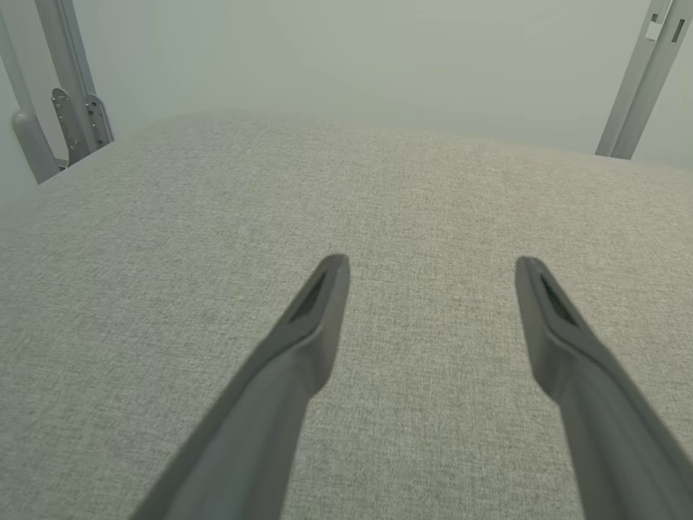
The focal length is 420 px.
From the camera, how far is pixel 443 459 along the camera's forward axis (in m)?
0.172

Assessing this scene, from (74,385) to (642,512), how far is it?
221mm

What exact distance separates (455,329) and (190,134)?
0.338 m

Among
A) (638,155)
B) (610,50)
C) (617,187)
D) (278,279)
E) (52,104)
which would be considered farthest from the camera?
(52,104)

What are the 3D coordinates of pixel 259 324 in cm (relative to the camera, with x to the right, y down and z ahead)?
(-4.3, 3.3, 22.5)

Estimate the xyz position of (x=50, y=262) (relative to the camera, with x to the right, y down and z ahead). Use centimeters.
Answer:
(-17.2, 0.1, 26.9)

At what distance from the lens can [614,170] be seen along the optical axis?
390mm

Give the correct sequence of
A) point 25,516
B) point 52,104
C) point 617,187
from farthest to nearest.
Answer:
1. point 52,104
2. point 617,187
3. point 25,516

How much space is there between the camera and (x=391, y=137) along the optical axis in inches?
16.83

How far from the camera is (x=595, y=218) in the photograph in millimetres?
300

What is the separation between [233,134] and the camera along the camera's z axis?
1.402ft

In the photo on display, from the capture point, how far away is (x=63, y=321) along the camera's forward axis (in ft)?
0.760

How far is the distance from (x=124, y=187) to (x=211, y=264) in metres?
0.131

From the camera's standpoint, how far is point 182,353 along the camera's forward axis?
214mm

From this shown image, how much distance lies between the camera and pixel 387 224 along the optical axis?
0.954ft

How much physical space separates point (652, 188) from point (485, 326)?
275 mm

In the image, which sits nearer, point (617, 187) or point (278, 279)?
point (278, 279)

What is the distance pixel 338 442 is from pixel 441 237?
5.92 inches

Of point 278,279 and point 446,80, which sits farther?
point 446,80

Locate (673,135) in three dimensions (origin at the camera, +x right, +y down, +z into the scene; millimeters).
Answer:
(589, -226, 657)

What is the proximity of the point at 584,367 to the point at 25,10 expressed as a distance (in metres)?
1.008

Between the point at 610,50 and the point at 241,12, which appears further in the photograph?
the point at 241,12

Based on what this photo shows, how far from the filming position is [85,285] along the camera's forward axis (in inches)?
9.90
